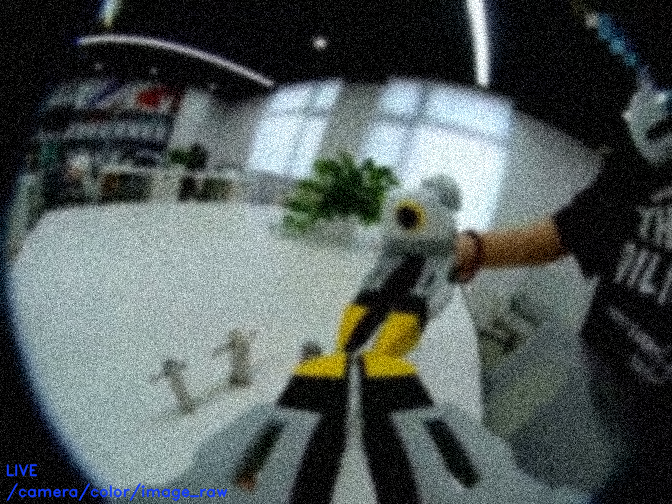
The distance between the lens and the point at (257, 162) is 3.83 m.
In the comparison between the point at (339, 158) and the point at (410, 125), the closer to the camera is the point at (410, 125).
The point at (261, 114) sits 3.78 m from the camera.
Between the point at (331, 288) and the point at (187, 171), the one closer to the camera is the point at (331, 288).
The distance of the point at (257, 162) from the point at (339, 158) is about 1.98 m.
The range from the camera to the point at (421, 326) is 0.17 m.
